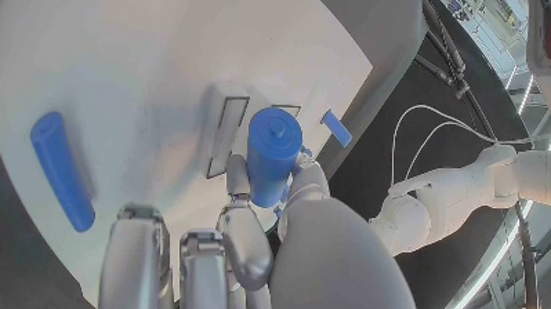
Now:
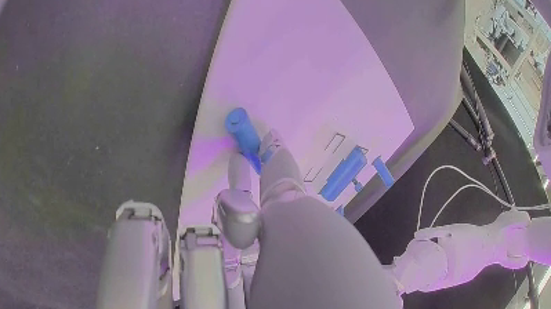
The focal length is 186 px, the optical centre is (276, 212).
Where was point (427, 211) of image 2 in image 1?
[400, 160]
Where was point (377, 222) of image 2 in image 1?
[349, 181]
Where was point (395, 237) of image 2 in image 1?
[367, 197]
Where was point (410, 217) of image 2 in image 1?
[382, 170]
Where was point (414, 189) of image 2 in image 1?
[383, 138]
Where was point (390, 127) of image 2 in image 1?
[334, 73]
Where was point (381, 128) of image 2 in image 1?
[321, 77]
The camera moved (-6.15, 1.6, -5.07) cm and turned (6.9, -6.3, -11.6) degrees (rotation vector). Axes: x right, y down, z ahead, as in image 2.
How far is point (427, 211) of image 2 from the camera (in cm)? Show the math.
Match in image 1: (400, 160)
Lens distortion: too large to triangulate
Depth ≈ 60.6 cm
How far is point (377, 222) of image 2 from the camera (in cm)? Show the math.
Match in image 1: (349, 181)
Lens distortion: too large to triangulate
Depth ≈ 77.1 cm
